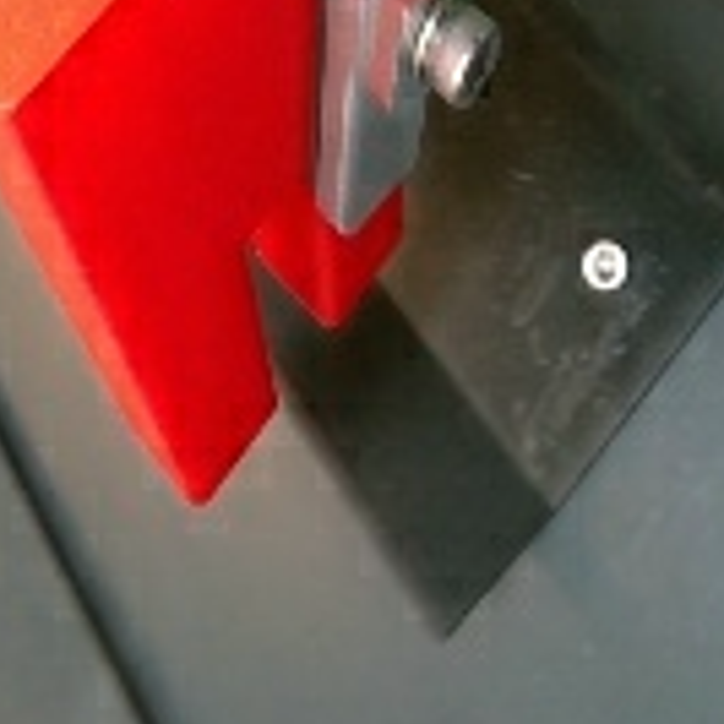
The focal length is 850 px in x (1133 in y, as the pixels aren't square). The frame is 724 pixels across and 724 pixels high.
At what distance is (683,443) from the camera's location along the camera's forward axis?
22.6cm

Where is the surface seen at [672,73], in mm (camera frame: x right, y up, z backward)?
(78, 55, -222)

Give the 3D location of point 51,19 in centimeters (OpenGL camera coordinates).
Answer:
(-3.4, 2.9, -8.9)

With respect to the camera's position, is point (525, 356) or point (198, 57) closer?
point (198, 57)

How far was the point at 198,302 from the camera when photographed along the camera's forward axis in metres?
0.131

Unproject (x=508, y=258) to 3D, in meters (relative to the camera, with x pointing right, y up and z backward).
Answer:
(0.039, 0.021, -0.235)

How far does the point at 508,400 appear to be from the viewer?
0.779ft

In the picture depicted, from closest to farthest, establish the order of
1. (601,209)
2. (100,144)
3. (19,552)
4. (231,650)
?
(100,144)
(601,209)
(231,650)
(19,552)

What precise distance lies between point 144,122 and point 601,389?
0.155 m

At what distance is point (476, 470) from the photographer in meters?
0.235

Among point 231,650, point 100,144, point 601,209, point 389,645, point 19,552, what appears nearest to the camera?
point 100,144

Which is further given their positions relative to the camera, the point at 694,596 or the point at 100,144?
the point at 694,596

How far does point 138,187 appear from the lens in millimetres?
107

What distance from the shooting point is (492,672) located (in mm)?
251

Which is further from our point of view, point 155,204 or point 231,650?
point 231,650

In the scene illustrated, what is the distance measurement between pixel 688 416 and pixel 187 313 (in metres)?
0.144

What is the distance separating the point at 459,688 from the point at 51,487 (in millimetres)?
170

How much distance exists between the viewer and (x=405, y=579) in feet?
0.725

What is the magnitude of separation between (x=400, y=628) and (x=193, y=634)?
0.261 feet

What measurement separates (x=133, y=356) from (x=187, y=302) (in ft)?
0.034

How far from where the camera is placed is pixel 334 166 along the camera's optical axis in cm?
13.1

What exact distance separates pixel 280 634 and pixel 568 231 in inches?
5.28

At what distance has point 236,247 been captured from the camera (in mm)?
131
